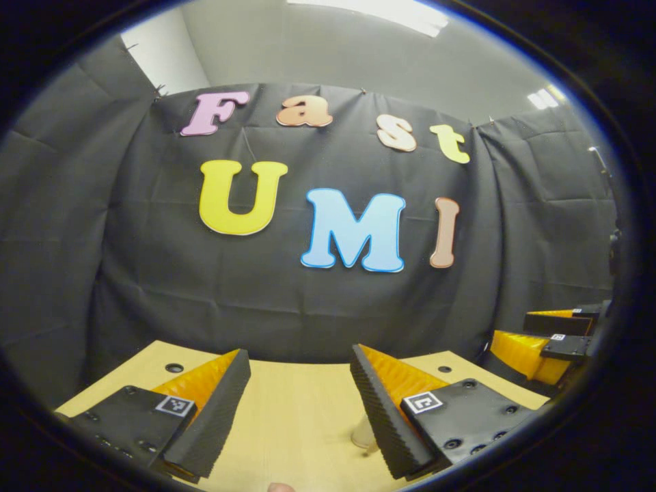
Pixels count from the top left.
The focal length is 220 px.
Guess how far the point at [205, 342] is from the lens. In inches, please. 21.7 in.
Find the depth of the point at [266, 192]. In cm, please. 61.4 cm.
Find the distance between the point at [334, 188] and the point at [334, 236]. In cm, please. 16.8 cm.
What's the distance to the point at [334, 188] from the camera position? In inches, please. 25.7 in.
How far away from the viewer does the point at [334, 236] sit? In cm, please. 62.6 cm.
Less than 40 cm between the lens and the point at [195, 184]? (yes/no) No.
